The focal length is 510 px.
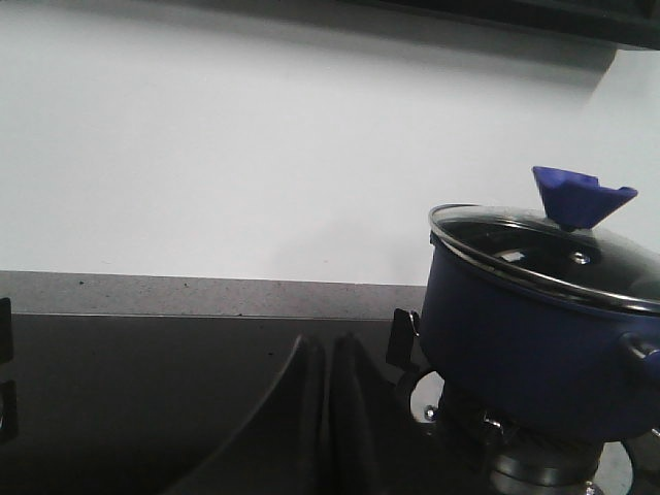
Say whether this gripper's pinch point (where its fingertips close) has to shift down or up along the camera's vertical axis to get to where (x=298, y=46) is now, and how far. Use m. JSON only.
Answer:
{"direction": "up", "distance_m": 0.211}

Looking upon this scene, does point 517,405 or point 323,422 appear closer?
point 323,422

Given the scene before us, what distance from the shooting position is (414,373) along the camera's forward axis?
0.41 metres

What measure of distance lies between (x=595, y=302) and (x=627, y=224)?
0.47 m

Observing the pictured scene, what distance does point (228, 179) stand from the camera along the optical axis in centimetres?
53.6

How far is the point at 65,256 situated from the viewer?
0.53 m

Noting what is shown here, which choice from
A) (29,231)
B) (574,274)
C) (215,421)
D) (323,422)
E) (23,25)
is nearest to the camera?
(323,422)

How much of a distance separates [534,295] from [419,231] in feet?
1.11

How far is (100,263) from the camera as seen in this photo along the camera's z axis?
54.1cm

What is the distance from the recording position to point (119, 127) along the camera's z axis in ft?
1.63

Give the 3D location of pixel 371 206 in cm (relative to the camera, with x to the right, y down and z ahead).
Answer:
(4.7, -2.3, 57.8)

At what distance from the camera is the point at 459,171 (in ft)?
1.91

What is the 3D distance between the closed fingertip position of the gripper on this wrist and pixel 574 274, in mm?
195

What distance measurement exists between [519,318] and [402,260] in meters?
0.34

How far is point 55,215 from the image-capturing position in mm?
514

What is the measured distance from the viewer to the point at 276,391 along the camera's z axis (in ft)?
0.28

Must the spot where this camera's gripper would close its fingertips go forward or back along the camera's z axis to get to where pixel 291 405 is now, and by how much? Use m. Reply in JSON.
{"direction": "back", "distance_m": 0.035}

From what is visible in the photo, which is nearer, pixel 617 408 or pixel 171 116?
pixel 617 408

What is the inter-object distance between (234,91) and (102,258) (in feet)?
0.73

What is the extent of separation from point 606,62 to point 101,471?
61.1cm

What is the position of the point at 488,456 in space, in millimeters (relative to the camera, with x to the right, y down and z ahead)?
(96, 140, 314)

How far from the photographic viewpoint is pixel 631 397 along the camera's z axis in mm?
266

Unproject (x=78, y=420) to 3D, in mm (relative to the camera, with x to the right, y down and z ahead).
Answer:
(-165, 127, 338)

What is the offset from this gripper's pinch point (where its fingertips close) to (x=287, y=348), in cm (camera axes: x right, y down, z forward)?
(-3.8, 7.4, 33.3)

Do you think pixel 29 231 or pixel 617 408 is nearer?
pixel 617 408

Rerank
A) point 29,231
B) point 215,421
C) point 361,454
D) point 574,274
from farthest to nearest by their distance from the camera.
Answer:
point 29,231, point 215,421, point 574,274, point 361,454

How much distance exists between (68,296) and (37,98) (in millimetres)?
186
